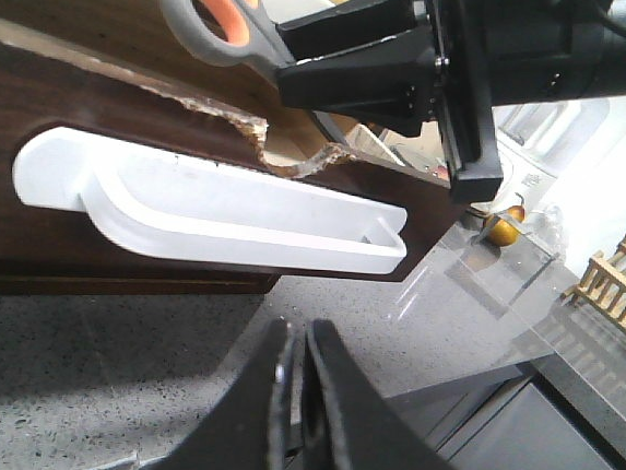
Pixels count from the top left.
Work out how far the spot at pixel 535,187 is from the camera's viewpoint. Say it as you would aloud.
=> One thousand two hundred twenty-five millimetres.
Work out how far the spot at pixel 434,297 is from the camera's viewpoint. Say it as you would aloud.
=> Seven hundred four millimetres.
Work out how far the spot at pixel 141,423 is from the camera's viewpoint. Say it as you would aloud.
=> Three hundred sixteen millimetres.
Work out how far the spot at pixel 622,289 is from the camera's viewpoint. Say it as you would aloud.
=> Nine hundred fifty-seven millimetres.
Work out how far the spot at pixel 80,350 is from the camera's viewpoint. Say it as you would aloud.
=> Three hundred twenty-nine millimetres.
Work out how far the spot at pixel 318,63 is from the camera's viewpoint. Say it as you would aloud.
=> Two hundred forty-six millimetres.
